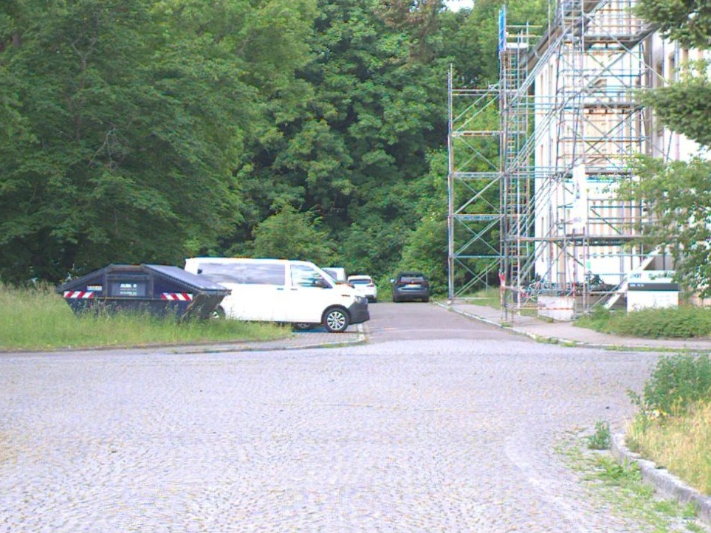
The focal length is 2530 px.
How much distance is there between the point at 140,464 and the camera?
2167cm

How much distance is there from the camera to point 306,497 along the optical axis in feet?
58.4

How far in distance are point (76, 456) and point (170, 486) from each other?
3.73 m

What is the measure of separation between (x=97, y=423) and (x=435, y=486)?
8.41 m

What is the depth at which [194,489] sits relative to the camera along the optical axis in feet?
61.8

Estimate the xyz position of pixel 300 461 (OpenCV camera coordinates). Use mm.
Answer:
(-473, 1648, 21486)

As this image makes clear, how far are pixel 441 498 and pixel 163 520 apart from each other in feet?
8.87

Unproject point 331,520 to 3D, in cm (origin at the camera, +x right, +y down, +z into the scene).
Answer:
(-15, 160, 1603)

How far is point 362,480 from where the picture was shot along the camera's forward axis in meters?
19.7

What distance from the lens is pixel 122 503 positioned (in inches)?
681

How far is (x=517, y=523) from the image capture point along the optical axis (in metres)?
16.2

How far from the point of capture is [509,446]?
23702 millimetres

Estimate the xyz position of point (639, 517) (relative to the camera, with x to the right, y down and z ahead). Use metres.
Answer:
(1.93, 1.70, 17.20)

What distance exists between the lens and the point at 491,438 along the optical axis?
24735mm

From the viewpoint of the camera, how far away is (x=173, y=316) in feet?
180

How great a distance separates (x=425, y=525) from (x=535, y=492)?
117 inches
